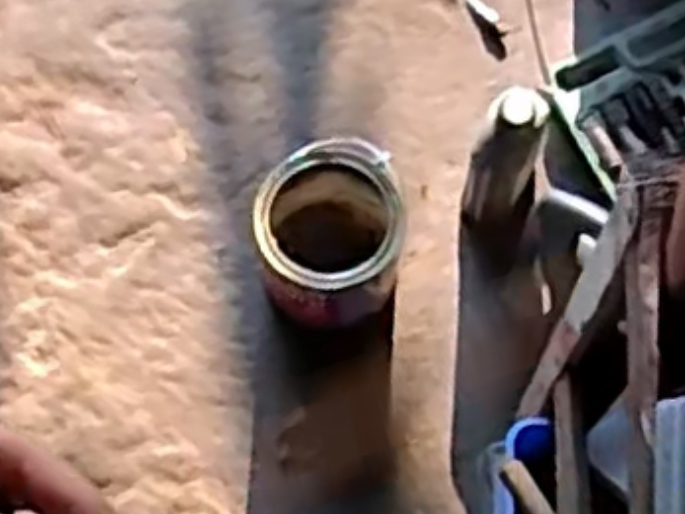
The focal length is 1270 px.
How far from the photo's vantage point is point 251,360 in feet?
4.855

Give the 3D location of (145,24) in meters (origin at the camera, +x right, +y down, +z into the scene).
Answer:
(-0.246, -0.288, 1.619)

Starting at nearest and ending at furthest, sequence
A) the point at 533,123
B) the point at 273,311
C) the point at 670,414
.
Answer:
the point at 670,414 → the point at 533,123 → the point at 273,311

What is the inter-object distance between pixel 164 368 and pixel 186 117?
1.044 ft

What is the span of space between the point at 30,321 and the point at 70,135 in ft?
0.761

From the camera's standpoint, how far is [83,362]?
5.006ft

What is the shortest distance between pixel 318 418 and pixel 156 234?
0.290 metres

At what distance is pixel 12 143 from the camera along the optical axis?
154.6 cm

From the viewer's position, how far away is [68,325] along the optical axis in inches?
60.60

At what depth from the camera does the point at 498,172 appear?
1412 millimetres

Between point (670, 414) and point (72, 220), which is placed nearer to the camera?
point (670, 414)

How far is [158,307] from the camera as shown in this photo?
1472 millimetres

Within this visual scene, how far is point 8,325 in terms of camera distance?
149.1 cm

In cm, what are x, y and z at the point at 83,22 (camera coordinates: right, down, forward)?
(-32.4, -29.2, 162.6)

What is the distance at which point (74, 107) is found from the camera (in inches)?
62.13

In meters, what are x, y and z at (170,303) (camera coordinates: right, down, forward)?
(-0.199, 0.054, 1.470)

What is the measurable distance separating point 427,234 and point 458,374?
0.586 ft

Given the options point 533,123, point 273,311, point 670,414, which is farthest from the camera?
point 273,311

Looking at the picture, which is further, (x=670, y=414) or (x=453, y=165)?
(x=453, y=165)

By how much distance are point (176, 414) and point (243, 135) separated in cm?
35.0

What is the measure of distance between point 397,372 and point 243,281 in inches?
8.52

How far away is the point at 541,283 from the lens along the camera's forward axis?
140.9 cm
